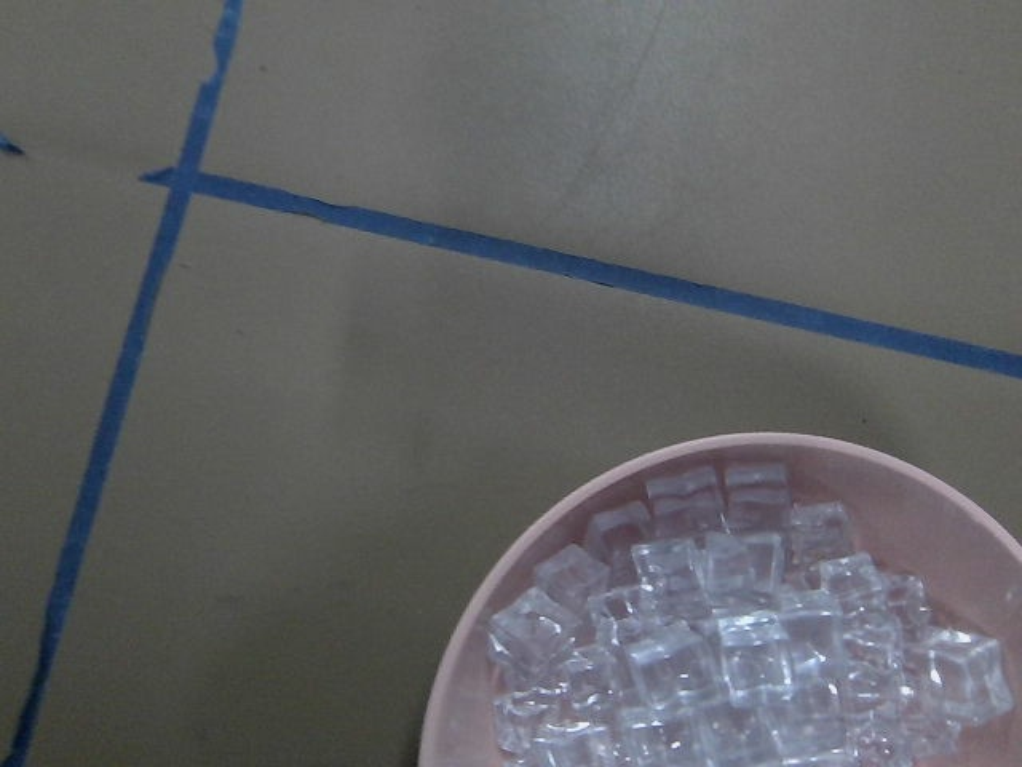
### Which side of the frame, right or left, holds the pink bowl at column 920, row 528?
Right

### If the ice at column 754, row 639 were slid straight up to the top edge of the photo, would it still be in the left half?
No

